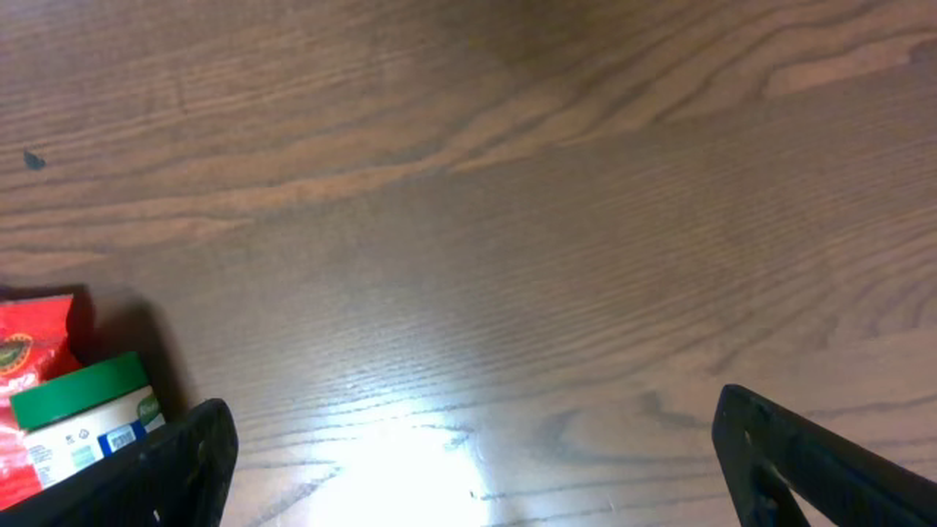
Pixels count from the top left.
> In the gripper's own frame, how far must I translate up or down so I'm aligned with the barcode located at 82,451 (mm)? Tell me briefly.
You'd move 143 millimetres down.
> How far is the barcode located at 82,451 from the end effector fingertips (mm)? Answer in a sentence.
The Euclidean distance from the gripper fingertips to the barcode located at 82,451 is 295 millimetres.
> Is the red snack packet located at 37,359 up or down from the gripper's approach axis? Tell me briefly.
Go down.
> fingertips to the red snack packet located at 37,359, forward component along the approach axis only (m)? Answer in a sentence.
The gripper's remaining advance to be level with the red snack packet located at 37,359 is 0.179 metres.
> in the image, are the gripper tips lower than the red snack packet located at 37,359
Yes.
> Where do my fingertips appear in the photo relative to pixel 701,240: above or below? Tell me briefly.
In the photo, the fingertips are below pixel 701,240.
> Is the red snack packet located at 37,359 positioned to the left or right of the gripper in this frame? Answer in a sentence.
To line up with the red snack packet located at 37,359, the gripper must shift left.
